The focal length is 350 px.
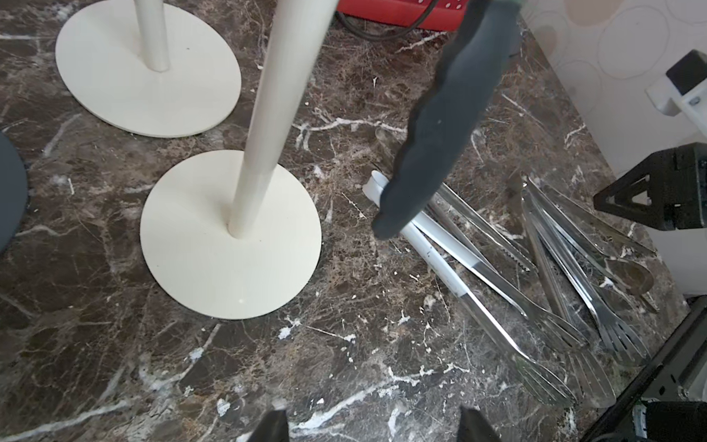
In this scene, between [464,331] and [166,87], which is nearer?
[166,87]

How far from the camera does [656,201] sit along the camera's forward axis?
0.990 ft

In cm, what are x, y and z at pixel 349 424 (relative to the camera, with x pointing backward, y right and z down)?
(-27.3, -0.3, 15.1)

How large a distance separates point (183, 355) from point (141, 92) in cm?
20.7

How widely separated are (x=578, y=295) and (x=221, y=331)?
0.42 metres

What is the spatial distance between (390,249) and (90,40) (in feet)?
1.01

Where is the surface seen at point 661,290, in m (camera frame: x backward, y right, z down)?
(-0.507, 0.473, 0.100)

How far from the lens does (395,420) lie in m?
0.29

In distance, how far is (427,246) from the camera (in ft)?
1.13

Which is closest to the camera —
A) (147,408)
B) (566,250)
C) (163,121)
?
(147,408)

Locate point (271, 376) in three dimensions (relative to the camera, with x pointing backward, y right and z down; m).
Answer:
(-0.266, -0.062, 0.111)

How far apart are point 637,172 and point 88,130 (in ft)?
1.58

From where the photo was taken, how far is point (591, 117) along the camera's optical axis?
0.65 metres

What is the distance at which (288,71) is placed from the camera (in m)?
0.14

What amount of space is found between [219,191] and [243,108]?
90mm

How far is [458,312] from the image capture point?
353 mm

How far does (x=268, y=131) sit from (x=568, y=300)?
42.0 cm

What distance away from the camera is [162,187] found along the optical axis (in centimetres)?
28.5

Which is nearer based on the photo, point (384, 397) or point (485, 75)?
point (485, 75)

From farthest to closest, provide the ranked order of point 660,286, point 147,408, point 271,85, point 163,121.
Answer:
point 660,286
point 163,121
point 147,408
point 271,85

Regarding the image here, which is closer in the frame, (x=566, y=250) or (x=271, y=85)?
(x=271, y=85)

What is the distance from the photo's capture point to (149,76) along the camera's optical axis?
1.037 feet

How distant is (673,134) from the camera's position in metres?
0.55
